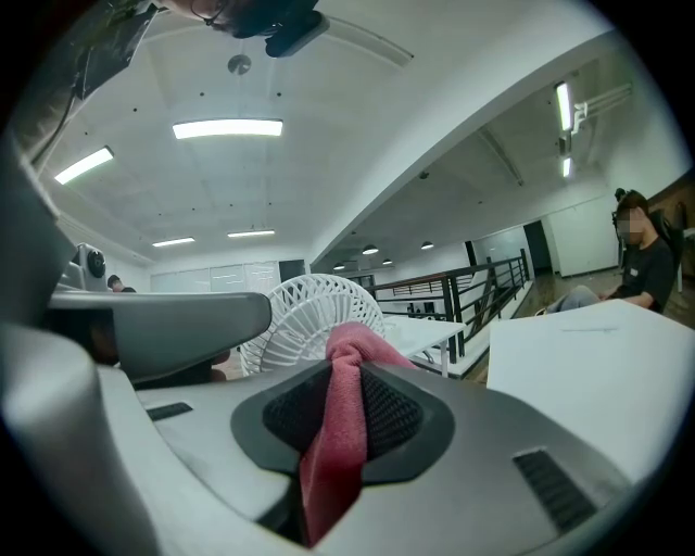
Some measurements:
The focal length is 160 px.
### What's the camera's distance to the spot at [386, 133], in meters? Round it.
1.61

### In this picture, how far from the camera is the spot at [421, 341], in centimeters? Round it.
57

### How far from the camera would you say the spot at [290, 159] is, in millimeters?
2678

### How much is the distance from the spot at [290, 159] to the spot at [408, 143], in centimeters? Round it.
234

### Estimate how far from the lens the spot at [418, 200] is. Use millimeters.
4194

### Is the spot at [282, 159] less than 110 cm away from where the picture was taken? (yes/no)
no

